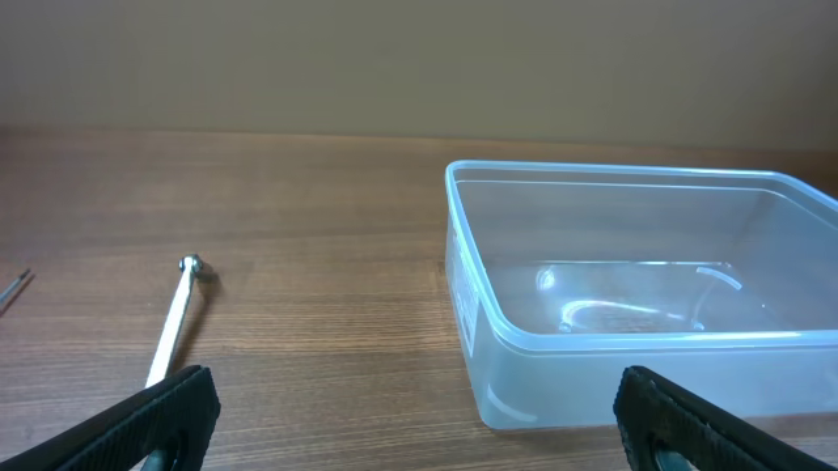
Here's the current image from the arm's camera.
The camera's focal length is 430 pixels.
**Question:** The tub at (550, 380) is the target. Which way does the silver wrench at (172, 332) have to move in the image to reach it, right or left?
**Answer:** right

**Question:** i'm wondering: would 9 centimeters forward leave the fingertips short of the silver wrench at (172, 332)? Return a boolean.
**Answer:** true

